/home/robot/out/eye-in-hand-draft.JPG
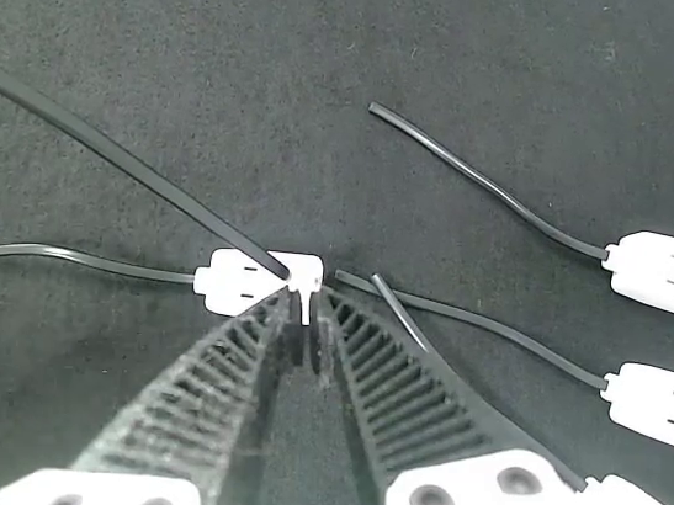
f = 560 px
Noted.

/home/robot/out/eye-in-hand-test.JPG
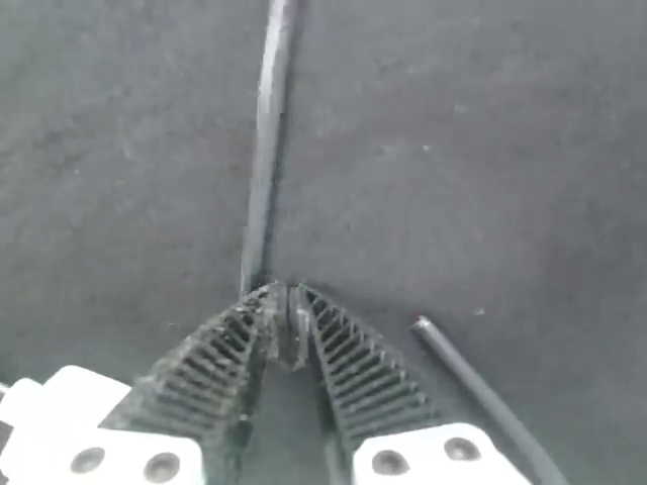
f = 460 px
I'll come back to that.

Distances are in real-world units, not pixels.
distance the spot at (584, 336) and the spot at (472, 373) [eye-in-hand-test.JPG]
3.1 centimetres.
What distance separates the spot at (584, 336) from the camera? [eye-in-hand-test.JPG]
12.5 centimetres.
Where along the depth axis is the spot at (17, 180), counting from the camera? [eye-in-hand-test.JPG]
11.3 centimetres.
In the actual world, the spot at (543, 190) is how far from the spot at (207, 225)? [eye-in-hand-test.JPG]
8.4 centimetres.
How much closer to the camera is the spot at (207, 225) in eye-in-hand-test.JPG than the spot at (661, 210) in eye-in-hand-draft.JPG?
15.2 centimetres.
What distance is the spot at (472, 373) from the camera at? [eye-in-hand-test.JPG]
12.8 centimetres.
